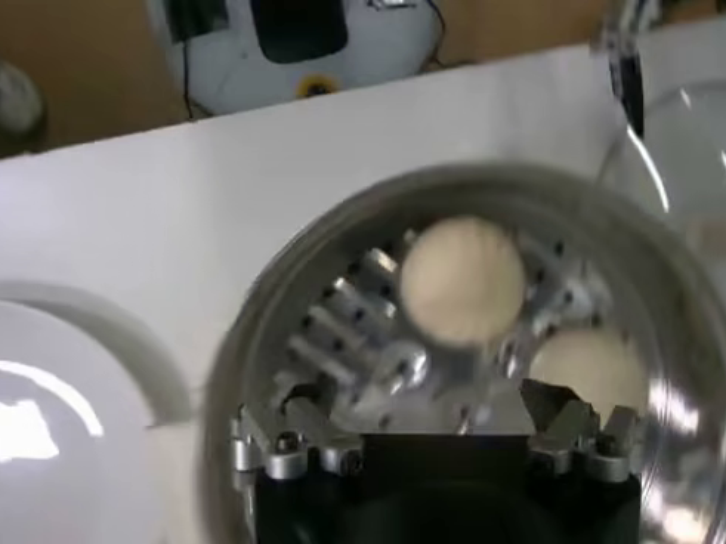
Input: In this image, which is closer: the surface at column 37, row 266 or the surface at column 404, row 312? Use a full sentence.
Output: Between the surface at column 404, row 312 and the surface at column 37, row 266, the nearer to the camera turns out to be the surface at column 404, row 312.
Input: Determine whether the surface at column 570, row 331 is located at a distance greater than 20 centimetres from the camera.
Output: yes
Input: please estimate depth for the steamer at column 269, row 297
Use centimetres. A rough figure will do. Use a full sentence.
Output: Relative to the camera, the steamer at column 269, row 297 sits at a depth of 28 centimetres.
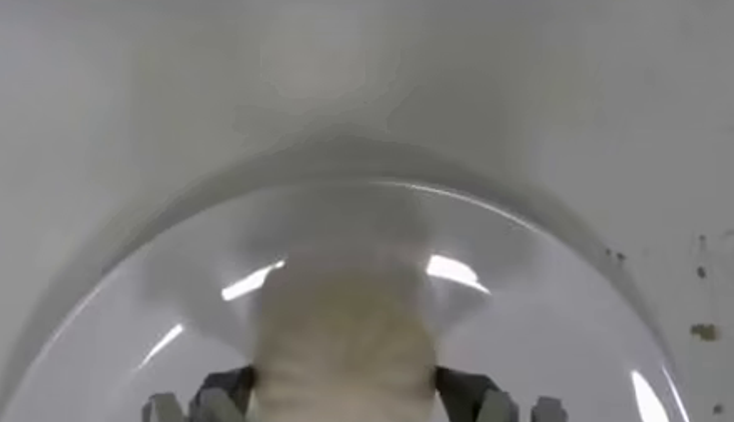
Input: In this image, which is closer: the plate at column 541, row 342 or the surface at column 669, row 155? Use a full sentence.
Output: Between the surface at column 669, row 155 and the plate at column 541, row 342, the nearer to the camera turns out to be the plate at column 541, row 342.
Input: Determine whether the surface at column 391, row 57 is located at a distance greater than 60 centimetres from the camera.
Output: no
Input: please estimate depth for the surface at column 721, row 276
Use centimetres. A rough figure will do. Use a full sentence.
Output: Relative to the camera, the surface at column 721, row 276 sits at a depth of 29 centimetres.
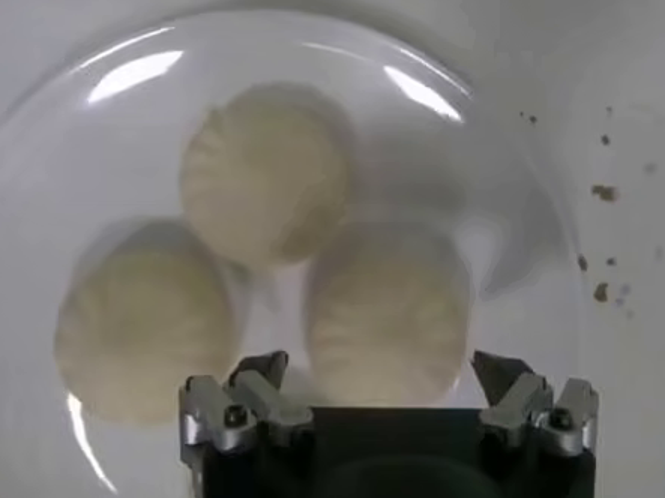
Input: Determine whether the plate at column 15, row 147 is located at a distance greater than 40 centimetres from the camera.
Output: no
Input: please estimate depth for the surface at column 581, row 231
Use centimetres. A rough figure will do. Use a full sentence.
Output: Relative to the camera, the surface at column 581, row 231 sits at a depth of 27 centimetres.
